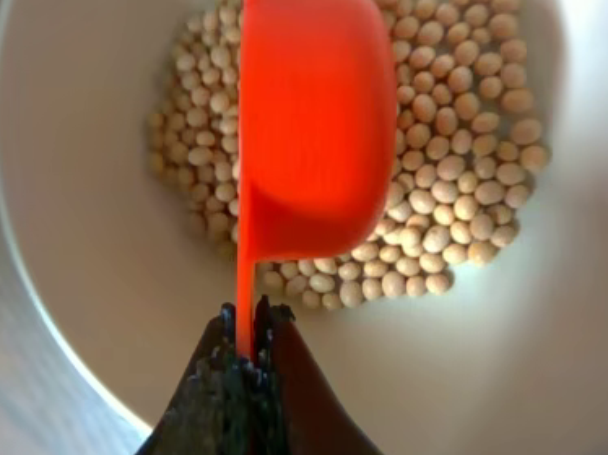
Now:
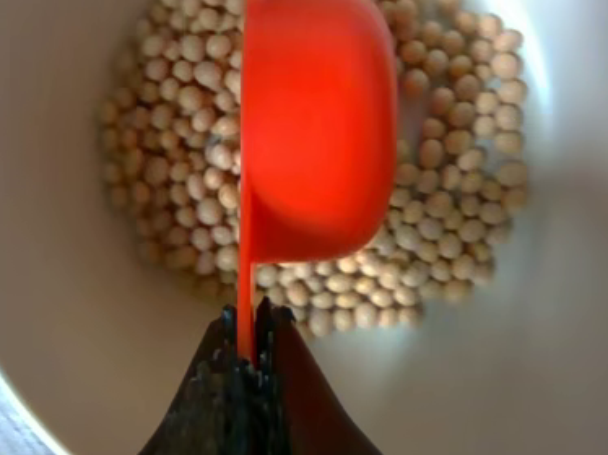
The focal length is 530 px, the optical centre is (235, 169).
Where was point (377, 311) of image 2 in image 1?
[404, 279]
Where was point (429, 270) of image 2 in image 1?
[449, 233]
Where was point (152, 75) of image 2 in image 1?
[186, 86]
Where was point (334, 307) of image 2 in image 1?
[361, 277]
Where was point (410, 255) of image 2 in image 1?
[428, 220]
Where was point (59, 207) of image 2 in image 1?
[108, 188]
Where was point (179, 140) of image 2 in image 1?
[214, 137]
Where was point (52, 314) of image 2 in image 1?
[98, 268]
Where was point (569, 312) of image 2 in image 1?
[583, 257]
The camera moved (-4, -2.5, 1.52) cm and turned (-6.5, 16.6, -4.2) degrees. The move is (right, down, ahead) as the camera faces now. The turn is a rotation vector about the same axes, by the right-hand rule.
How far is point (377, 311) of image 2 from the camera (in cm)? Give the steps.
In image 1: (404, 279)
Lens distortion: small
With the camera's turn undone = (404, 279) rotated by (6.5, -16.6, 4.2) degrees = (238, 219)
Shift in x = 238 - 377 = -139 px
Pixels from centre = 238 - 235 = 3 px
Depth = (focal length · move right - pixels from centre · move ahead) / shift = (530 · (-4) - 3 · 1.52) / (-139) = (-2120 - 4.56) / (-139) = -2124.56 / (-139) = 15.3 cm
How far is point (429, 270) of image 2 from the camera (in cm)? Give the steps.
In image 1: (449, 233)
Lens distortion: small
With the camera's turn undone = (449, 233) rotated by (6.5, -16.6, 4.2) degrees = (281, 179)
Shift in x = 281 - 429 = -148 px
Pixels from centre = 281 - 235 = 46 px
Depth = (focal length · move right - pixels from centre · move ahead) / shift = (530 · (-4) - 46 · 1.52) / (-148) = (-2120 - 69.92) / (-148) = -2189.92 / (-148) = 14.8 cm
